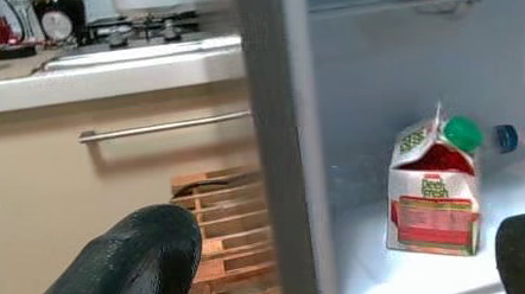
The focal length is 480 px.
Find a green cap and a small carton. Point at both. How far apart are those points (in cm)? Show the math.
Green cap: at (462, 133), depth: about 36.1 cm
Small carton: at (432, 190), depth: about 35.8 cm
Offset in the image plane: about 4.9 cm
Depth offset = 36.1 - 35.8 = 0.3 cm
Total distance = sqrt(offset in the image plane^2 + depth offset^2) = sqrt(4.9^2 + 0.3^2) = 4.9 cm
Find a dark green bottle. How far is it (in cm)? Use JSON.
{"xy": [58, 5], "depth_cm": 96.9}
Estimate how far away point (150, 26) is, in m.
0.810
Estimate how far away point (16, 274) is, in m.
0.704
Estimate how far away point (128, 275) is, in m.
0.070
